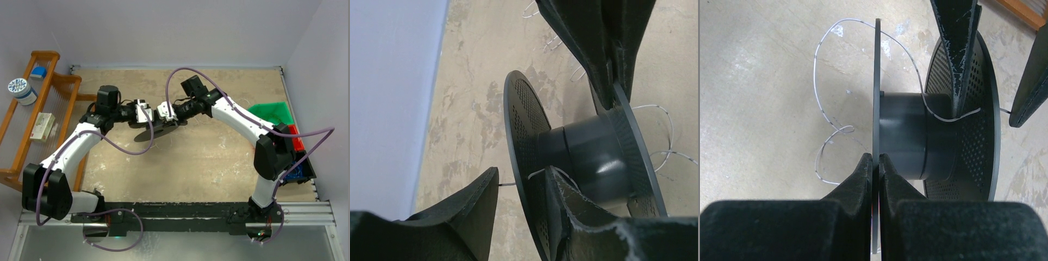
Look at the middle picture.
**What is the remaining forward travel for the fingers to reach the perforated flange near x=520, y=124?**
Approximately 3.3 cm.

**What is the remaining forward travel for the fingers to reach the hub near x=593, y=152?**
Approximately 2.9 cm.

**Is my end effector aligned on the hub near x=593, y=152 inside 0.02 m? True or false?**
False.

